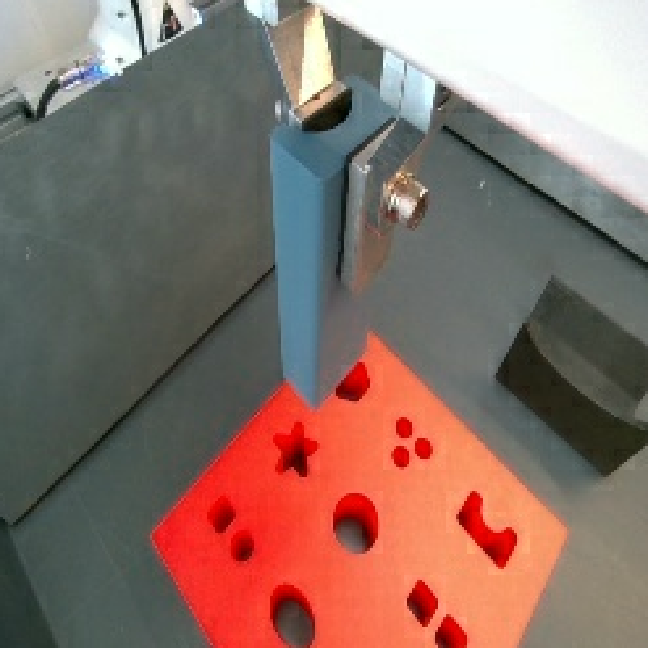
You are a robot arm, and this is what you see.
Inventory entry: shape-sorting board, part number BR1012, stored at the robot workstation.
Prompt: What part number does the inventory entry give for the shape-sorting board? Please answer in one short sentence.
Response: The part number is BR1012.

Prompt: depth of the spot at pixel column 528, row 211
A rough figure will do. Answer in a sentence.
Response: Seen from the camera, the spot at pixel column 528, row 211 lies at a depth of 545 mm.

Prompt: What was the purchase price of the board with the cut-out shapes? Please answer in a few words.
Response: The photo cannot tell.

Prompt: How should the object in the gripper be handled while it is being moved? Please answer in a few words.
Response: Keep it firmly gripped and upright.

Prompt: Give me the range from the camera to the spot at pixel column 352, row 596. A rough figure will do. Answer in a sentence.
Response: The depth at the spot at pixel column 352, row 596 is 292 mm.

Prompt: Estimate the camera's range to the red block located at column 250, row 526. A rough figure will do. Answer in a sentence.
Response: The depth of the red block located at column 250, row 526 is 311 mm.

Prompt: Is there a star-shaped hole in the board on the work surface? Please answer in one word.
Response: Yes

